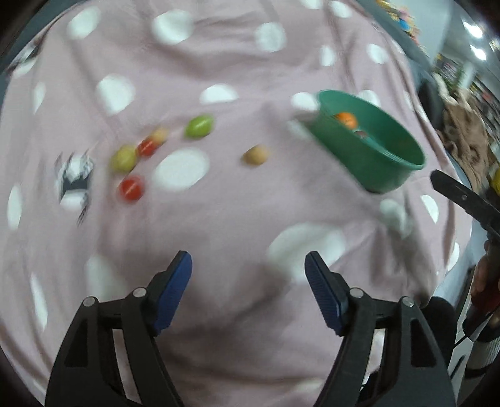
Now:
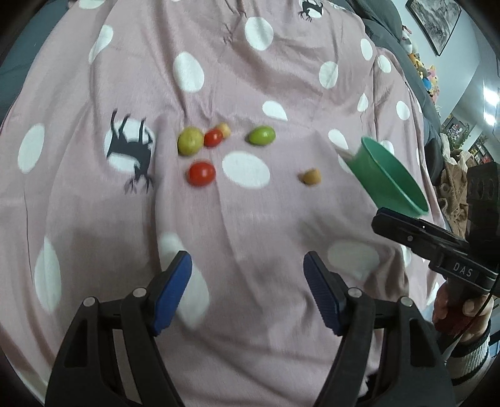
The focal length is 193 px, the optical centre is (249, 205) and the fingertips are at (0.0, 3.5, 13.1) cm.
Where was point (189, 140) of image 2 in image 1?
[119, 160]
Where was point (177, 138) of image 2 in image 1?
[110, 161]
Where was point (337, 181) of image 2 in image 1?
[291, 152]
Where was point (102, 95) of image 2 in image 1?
[48, 146]
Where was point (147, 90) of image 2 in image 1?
[81, 127]
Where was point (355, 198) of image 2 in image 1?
[315, 167]
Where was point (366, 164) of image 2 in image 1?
[327, 124]
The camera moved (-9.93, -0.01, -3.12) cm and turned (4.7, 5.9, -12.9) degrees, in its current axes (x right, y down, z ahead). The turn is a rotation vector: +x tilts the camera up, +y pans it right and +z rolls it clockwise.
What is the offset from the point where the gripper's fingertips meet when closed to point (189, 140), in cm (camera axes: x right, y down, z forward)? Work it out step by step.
Match in image 1: (119, 160)
Lens distortion: too large to triangulate
Depth by eye ≈ 22.7 cm
Right of the camera ≈ -7.7 cm
Down from the camera ≈ -8.3 cm
Offset = (right, down, depth) - fingertips = (-7.7, -8.3, 22.7) - (0.0, 3.5, 13.1) = (-7.7, -11.8, 9.6) cm
Is that point where the fingertips would close? no
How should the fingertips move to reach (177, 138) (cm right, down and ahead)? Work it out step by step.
Match in image 1: (110, 161)
Lens distortion: too large to triangulate
Depth by eye ≈ 22.1 cm
Right of the camera ≈ -9.1 cm
Down from the camera ≈ -8.5 cm
Offset = (right, down, depth) - fingertips = (-9.1, -8.5, 22.1) - (0.0, 3.5, 13.1) = (-9.1, -12.0, 9.0) cm
Is that point where the fingertips would close? no
